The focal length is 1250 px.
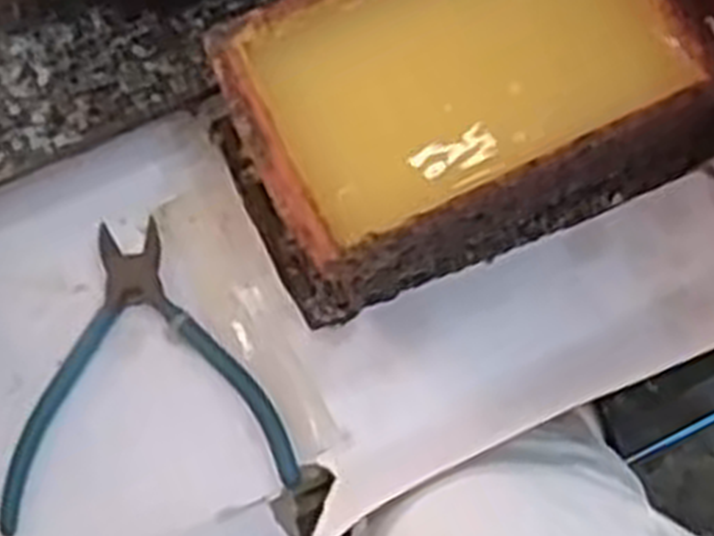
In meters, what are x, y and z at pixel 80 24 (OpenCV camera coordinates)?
(-0.139, -0.124, 0.652)

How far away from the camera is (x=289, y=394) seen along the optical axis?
568 mm

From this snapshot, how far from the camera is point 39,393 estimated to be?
58.6cm

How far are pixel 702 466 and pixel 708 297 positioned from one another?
0.83 metres

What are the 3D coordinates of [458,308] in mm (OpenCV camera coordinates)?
(47, 19, 574)

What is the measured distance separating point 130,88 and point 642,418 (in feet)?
2.44

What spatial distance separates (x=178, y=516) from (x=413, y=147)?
0.19 metres

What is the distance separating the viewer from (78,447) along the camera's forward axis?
57.1 cm

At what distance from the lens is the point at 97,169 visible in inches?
24.33

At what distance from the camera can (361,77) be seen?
1.834ft

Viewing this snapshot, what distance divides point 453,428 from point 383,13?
19.0 centimetres

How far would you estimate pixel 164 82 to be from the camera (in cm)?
63.0

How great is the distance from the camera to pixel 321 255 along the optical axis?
20.50 inches

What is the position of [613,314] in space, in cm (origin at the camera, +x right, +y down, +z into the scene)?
(11.6, 2.1, 55.5)

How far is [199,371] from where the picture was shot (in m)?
0.57

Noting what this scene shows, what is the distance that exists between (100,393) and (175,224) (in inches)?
3.43

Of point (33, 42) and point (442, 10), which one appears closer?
point (442, 10)

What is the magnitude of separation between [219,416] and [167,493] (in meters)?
0.04

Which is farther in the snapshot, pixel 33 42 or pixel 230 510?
pixel 33 42

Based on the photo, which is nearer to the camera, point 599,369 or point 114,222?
point 599,369

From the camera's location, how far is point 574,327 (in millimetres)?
558
